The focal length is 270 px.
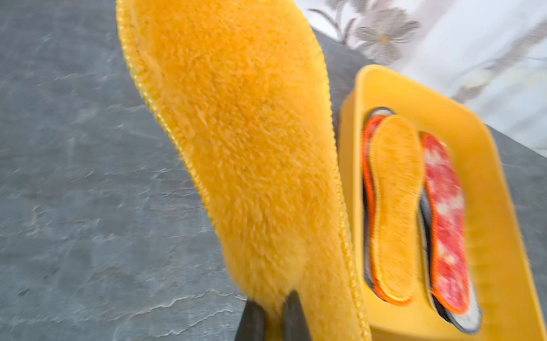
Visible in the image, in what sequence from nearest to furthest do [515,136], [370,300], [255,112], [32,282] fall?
[255,112]
[32,282]
[370,300]
[515,136]

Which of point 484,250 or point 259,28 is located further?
point 484,250

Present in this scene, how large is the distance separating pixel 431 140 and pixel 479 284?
191 mm

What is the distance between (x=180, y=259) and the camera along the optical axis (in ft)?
0.831

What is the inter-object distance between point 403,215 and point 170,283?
0.254m

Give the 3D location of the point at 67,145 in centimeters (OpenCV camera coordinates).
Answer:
(-19.0, -2.2, 25.1)

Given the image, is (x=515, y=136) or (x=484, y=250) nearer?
(x=484, y=250)

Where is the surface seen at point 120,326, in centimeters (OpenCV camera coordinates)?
(-12.1, 11.6, 22.4)

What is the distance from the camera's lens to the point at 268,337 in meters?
0.074

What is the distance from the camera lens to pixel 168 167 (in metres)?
0.277

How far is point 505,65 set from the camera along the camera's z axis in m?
0.478

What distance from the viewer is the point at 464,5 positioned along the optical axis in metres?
0.412

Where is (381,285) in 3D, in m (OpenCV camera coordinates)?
(0.107, 0.106, 0.273)

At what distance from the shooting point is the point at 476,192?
0.385 m

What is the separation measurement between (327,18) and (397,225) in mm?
357

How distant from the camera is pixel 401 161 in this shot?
344mm

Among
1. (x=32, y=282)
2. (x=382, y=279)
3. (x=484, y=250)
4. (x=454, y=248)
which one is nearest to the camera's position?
(x=32, y=282)

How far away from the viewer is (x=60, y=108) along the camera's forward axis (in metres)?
0.259

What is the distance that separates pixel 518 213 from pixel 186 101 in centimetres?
60.3

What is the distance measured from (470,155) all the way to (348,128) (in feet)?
0.740

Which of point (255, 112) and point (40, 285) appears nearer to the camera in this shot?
point (255, 112)

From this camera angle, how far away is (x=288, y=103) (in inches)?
3.77

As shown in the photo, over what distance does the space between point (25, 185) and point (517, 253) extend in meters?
0.518
